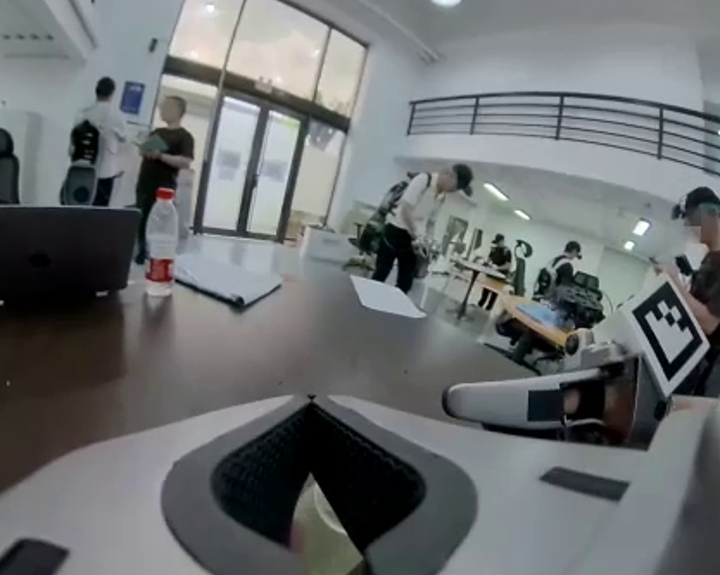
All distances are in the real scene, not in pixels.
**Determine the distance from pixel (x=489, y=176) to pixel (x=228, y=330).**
Close to 5.12m.

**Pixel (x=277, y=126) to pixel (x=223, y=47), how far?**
roughly 1.46m

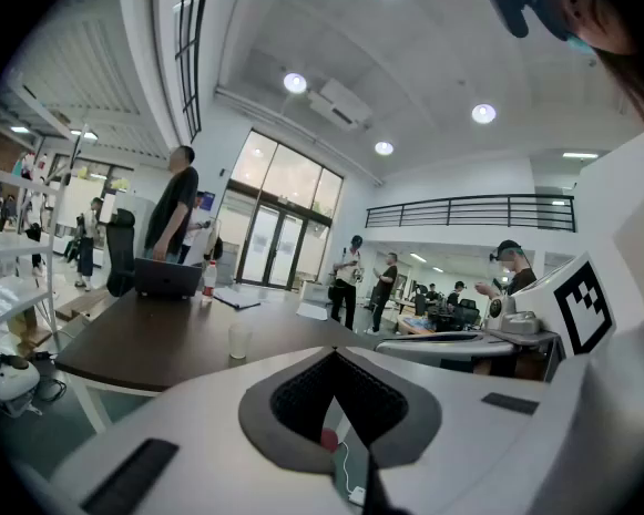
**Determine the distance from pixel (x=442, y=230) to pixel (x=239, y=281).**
Close to 5.30m.

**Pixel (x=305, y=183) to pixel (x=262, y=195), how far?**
roughly 1.35m

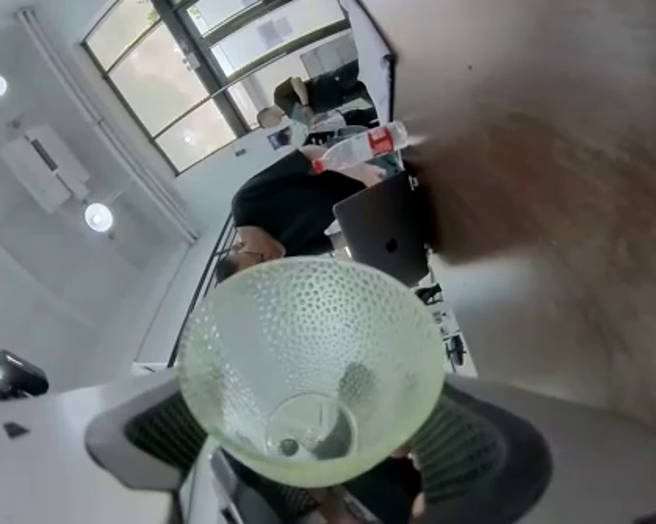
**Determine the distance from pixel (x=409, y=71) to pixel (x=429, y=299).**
Close to 3.95m.

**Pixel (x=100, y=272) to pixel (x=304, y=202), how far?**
roughly 4.05m

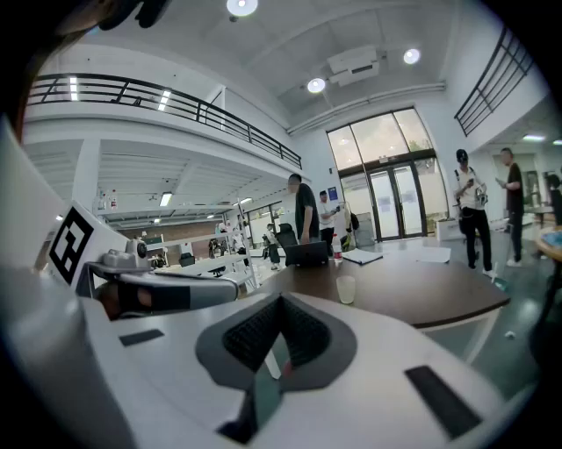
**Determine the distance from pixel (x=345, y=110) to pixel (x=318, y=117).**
Close to 0.92m.

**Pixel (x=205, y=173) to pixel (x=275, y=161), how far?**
roughly 1.52m

